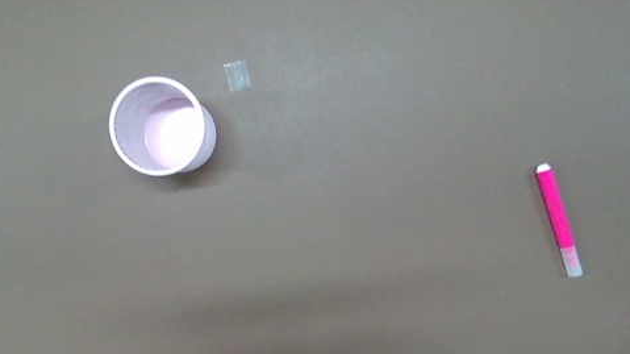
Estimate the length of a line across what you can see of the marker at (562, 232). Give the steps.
True size ≈ 13.4 cm
Opposite edges: (542, 165), (576, 276)
Apparent size = √((576 − 542)² + (276 − 165)²) = 116 px
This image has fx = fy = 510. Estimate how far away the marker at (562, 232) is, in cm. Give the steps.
Depth = focal length × true size ÷ apparent size = 510 × 13.4 ÷ 116 = 58.9 cm
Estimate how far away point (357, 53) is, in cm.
53.8
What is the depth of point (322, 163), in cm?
56.3
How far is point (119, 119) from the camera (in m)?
0.481
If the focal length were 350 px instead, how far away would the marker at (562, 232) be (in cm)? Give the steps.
Depth = focal length × true size ÷ apparent size = 350 × 13.4 ÷ 116 = 40.4 cm
